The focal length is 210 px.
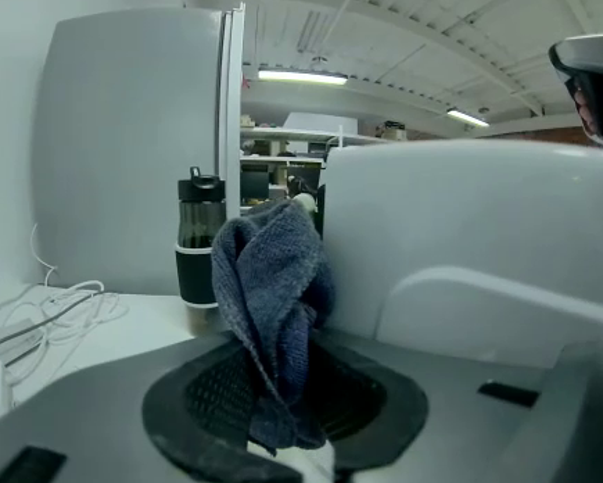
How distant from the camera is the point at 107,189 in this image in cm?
36.1

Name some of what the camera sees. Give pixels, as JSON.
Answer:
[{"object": "cloth", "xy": [272, 296]}]

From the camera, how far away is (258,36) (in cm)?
186.1

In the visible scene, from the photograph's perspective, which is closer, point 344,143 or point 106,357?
point 106,357

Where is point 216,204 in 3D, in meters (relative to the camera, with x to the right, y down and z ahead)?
(-0.122, -0.053, 0.283)

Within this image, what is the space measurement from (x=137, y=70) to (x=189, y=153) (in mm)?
255

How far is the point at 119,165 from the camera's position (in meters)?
0.361

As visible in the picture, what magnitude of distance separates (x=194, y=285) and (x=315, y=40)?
3.107 m

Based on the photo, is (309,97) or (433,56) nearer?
(433,56)

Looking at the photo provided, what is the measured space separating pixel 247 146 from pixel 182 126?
11.397 ft

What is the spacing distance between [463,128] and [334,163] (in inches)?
240.96

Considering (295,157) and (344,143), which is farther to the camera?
(344,143)

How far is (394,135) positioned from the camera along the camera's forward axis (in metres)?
3.239

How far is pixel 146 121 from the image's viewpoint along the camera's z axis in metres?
0.360

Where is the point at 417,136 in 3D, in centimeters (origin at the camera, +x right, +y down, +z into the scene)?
(248.4, -213.7, 385.5)

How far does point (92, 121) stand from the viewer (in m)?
0.301

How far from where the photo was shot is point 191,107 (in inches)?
15.53

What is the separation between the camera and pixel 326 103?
3.244 meters
